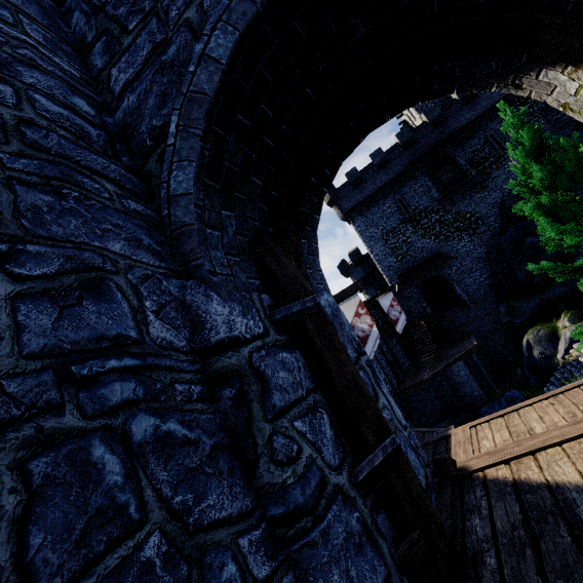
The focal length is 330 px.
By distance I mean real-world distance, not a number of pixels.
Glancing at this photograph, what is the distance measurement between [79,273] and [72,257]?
94 millimetres

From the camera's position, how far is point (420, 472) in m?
3.10

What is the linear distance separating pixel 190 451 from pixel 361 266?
126ft

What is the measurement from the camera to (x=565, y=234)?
8209mm

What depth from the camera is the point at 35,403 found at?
3.87 feet

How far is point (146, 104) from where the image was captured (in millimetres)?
2391

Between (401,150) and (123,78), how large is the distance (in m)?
34.3

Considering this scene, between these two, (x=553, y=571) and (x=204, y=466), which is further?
(x=553, y=571)

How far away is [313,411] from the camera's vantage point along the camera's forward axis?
2.18 meters

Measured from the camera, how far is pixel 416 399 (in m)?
22.5

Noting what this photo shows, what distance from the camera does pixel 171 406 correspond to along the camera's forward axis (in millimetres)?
1607

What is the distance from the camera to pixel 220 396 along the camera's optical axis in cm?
183

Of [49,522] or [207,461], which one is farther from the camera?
[207,461]

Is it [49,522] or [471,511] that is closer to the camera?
[49,522]

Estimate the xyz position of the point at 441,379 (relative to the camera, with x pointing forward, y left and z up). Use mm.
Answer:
(22009, -10062, -5863)

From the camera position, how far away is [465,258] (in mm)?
30068

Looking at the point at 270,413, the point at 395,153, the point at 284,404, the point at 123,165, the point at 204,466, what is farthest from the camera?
the point at 395,153

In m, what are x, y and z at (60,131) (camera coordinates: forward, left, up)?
(1.99, 1.41, 0.97)

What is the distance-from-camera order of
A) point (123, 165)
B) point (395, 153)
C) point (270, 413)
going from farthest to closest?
point (395, 153)
point (123, 165)
point (270, 413)

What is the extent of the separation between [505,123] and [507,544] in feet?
34.2

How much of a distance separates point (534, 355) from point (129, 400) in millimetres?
26541

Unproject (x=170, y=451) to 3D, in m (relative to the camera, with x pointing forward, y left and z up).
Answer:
(1.49, 0.54, -0.71)

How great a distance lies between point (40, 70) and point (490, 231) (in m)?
33.6
